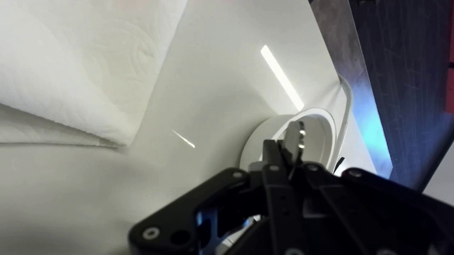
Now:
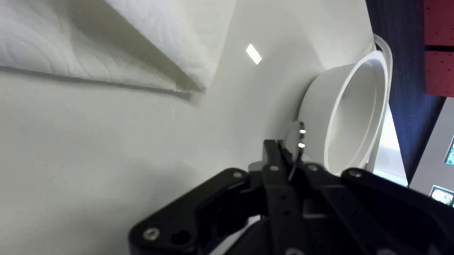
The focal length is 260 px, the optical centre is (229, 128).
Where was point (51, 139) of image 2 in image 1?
out of view
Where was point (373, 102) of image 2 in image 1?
[322, 147]
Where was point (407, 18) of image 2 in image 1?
[432, 33]
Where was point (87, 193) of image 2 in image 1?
[12, 227]
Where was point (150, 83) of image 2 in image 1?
[71, 141]
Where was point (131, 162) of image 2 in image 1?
[56, 201]
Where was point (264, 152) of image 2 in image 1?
on the gripper
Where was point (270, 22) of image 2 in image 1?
[208, 79]
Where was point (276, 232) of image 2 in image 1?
on the gripper
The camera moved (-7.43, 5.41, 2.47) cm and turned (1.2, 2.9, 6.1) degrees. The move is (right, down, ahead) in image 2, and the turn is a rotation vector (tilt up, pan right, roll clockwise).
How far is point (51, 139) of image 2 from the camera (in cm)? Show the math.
In image 1: out of view, so can't triangulate
Depth ≈ 13.6 cm
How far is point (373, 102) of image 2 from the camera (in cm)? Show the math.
In image 1: (322, 147)
Lens distortion: small
With the camera's turn undone = (322, 147) rotated by (-1.2, -2.9, -6.1) degrees = (309, 143)
Disparity in x = 309 − 373 = -64 px
Pixels from centre = 309 − 229 = 80 px
Depth = (focal length × move right − pixels from centre × move ahead) ÷ disparity = (260 × (-7.43) − 80 × 2.47) ÷ (-64) = (-1931.8 − 197.6) ÷ (-64) = -2129.4 ÷ (-64) = 33.3 cm
